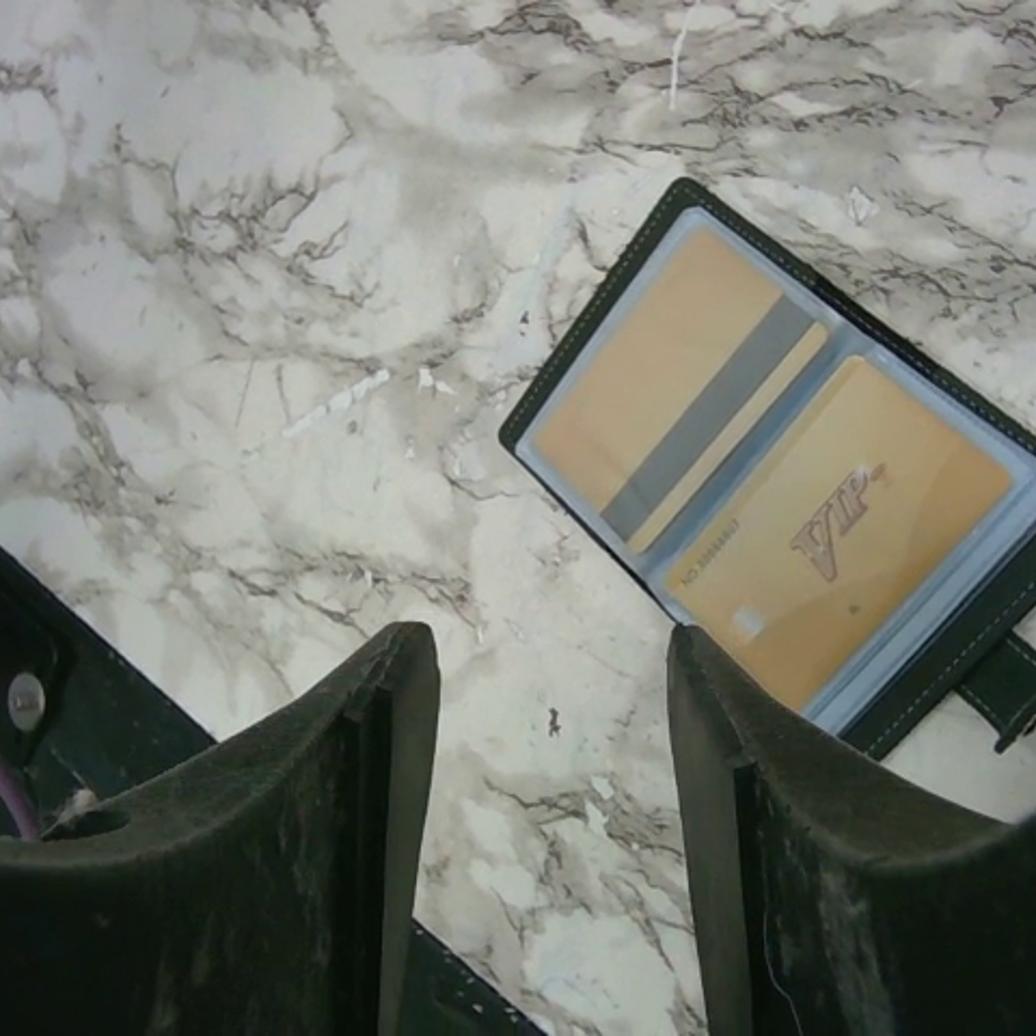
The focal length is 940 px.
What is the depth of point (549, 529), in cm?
31.1
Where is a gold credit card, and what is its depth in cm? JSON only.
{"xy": [870, 486], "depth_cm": 24.8}
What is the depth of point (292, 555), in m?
0.37
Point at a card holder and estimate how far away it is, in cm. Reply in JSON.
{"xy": [642, 426], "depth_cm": 28.4}
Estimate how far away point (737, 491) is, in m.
0.27
